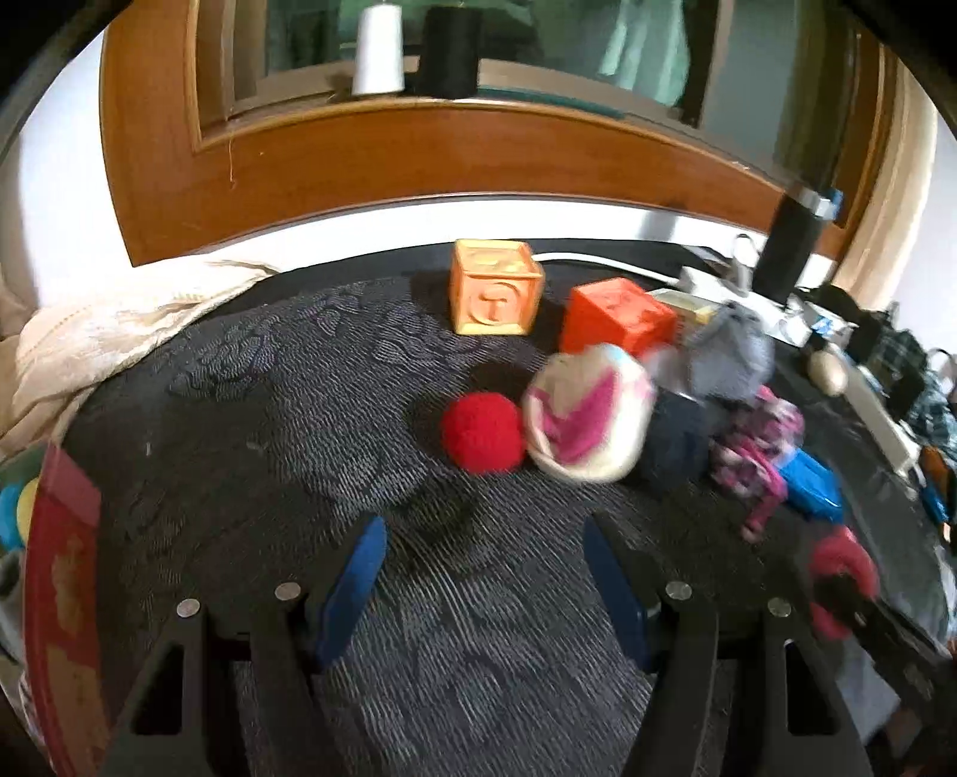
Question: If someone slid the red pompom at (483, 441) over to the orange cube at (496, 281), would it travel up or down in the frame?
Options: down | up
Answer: up

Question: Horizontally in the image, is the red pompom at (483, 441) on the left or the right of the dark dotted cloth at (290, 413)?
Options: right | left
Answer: right

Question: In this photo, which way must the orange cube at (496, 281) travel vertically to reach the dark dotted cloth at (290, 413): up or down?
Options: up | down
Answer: down

